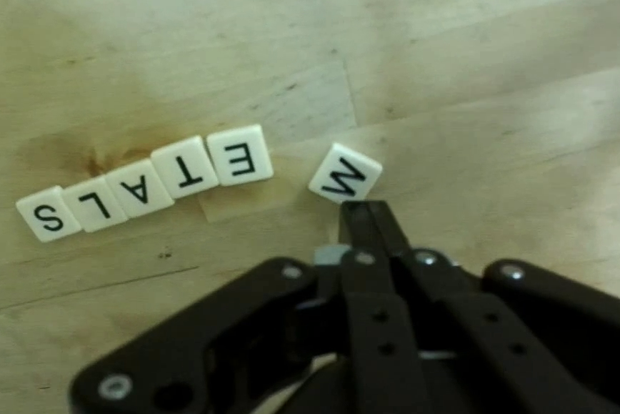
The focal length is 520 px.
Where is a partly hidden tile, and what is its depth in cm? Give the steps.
Pixel: (346, 174)
Opposite edges: (321, 164), (370, 190)
Size in the image = √((370 - 321)² + (190 - 164)²) = 55 px
Actual size ≈ 1.9 cm
Depth = focal length · actual size / size in the image = 520 · 1.9 / 55 = 18.0 cm
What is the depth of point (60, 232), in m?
0.194
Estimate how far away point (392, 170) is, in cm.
17.7
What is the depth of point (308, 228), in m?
0.191
